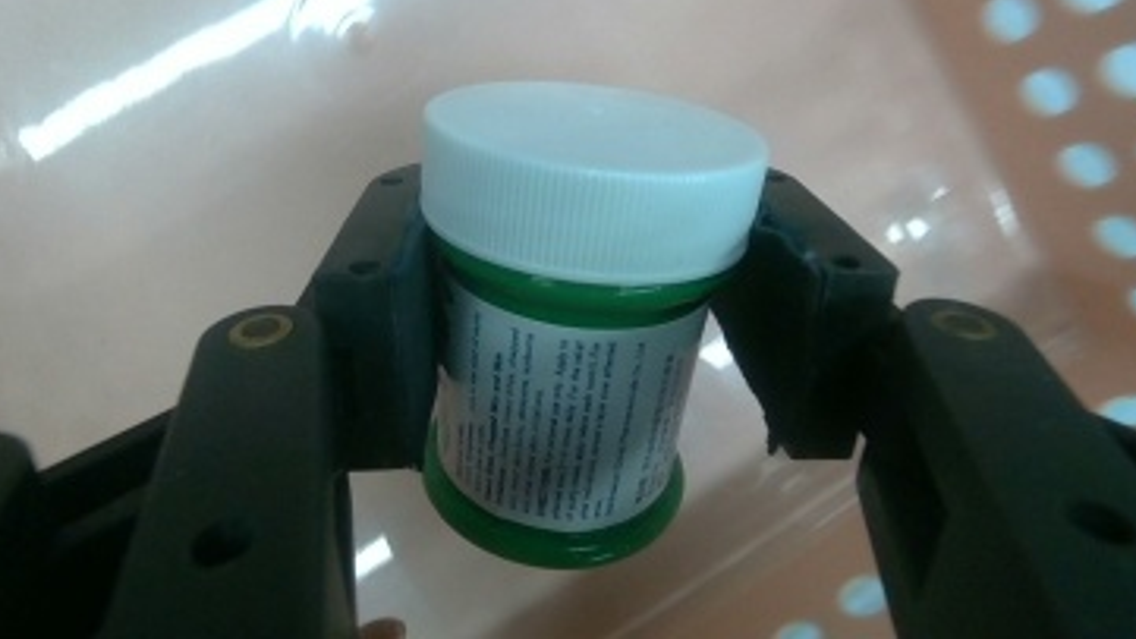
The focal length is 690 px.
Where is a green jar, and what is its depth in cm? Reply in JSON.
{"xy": [593, 184], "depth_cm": 7.7}
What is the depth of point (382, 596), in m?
0.136
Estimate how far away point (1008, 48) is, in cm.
12.2
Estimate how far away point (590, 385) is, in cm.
8.7
